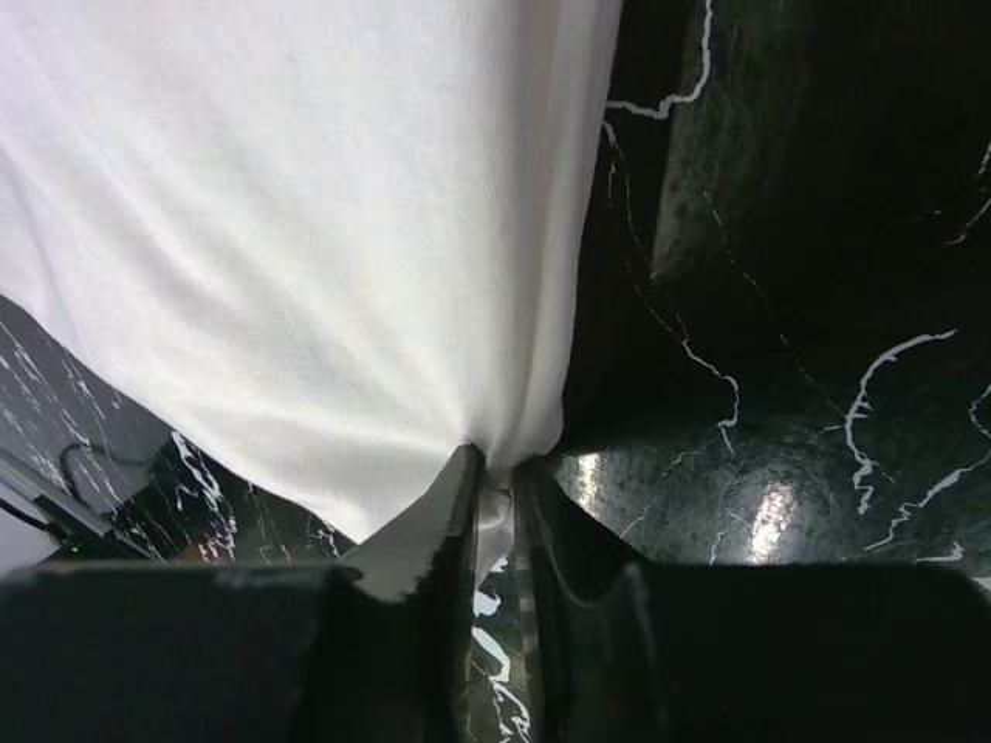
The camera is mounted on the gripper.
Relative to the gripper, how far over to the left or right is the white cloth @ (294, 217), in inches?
1.6 left
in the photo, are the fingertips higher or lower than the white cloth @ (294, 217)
lower
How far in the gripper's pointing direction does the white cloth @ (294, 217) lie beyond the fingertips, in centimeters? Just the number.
2.5
